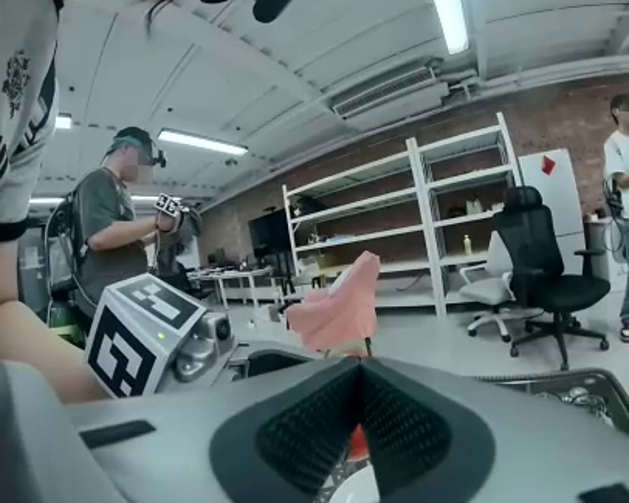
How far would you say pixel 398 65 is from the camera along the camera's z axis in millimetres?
1806

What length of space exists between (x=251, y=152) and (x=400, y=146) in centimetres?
223.6

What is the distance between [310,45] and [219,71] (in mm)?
853

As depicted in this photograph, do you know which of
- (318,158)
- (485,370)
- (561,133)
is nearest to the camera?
(485,370)

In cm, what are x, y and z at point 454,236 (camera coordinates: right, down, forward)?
(157.0, -16.5, 234.6)

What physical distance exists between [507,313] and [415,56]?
239.2cm

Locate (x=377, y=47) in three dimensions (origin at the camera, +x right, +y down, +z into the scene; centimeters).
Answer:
(48.2, -183.5, 163.1)

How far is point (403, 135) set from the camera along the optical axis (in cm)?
259.5

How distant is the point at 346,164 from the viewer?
3.140 metres

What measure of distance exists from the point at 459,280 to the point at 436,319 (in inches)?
25.25

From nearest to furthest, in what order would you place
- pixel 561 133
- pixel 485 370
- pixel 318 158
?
pixel 485 370 → pixel 561 133 → pixel 318 158

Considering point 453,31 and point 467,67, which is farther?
point 467,67

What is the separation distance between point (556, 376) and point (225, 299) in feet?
16.011

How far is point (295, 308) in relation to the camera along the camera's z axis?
1477 millimetres

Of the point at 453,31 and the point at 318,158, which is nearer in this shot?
the point at 453,31

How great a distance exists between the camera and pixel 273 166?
4.006 meters

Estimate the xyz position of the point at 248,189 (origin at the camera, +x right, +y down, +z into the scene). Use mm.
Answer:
(-1284, -1170, 4472)

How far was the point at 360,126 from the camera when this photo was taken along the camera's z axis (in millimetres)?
2630

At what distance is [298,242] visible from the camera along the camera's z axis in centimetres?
359.6

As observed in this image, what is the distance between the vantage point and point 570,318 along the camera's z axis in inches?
34.30

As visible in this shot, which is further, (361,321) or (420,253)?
(420,253)

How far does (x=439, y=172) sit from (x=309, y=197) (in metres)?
1.696

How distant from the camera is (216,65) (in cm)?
170.6
